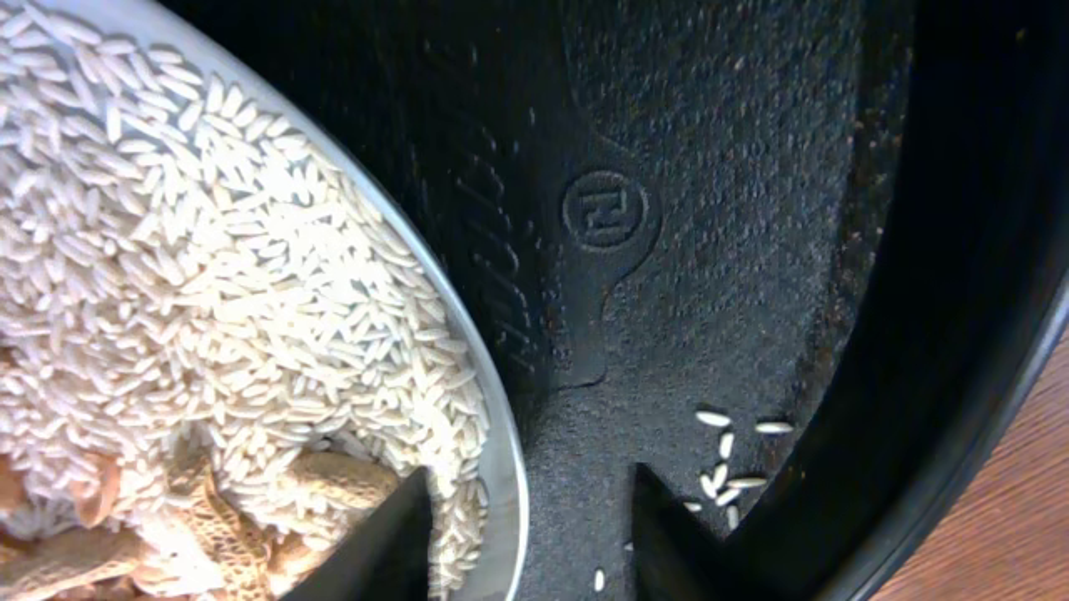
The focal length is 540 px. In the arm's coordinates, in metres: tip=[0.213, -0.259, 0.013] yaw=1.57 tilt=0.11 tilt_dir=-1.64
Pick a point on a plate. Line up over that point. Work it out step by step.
Plate: pixel (506, 459)
Spot straight below the gripper: (541, 422)
Error right in the picture ≈ -0.007 m
Error up in the picture ≈ -0.005 m
Picture right, in the arm's axes = (cos(yaw), sin(yaw)) = (cos(1.57), sin(1.57)) = (0.001, 1.000)
Picture up, in the arm's axes = (-sin(yaw), cos(yaw)) = (-1.000, 0.001)
Move = error right * picture right + error up * picture up = -0.007 * (0.001, 1.000) + (-0.005) * (-1.000, 0.001) = (0.005, -0.007) m
Target = tip + move = (0.213, -0.259) + (0.005, -0.007) = (0.218, -0.266) m
Length of the move = sqrt(0.005^2 + (-0.007)^2) = 0.009 m
Lined up before the move (within 0.02 m)? 0.009 < 0.02, so yes
